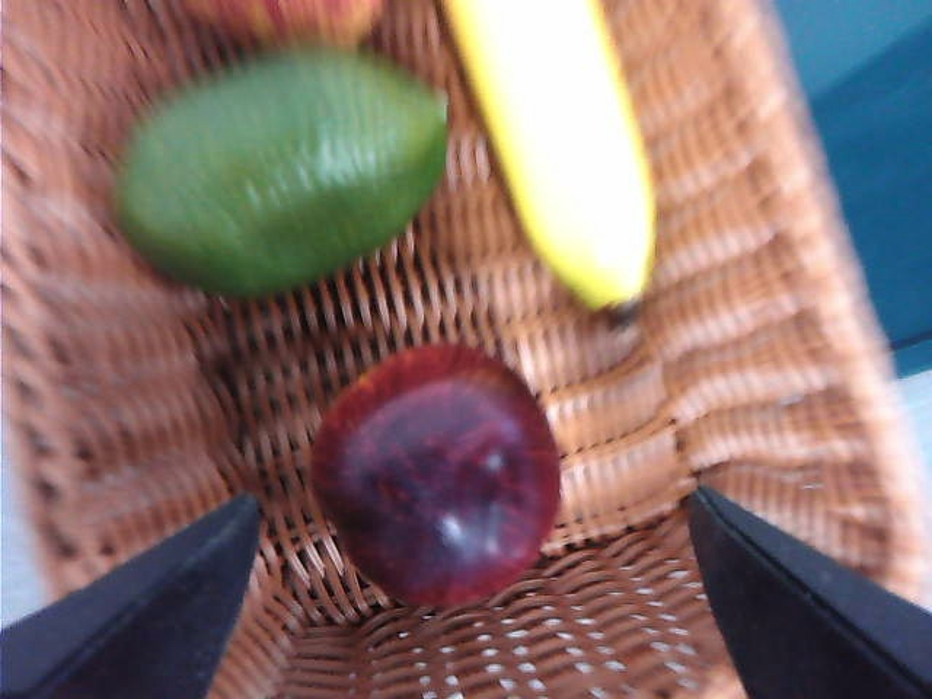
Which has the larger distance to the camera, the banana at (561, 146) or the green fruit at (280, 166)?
The banana.
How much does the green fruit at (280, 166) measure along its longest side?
8.8 cm.
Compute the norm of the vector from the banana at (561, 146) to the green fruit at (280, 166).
7.4 cm.
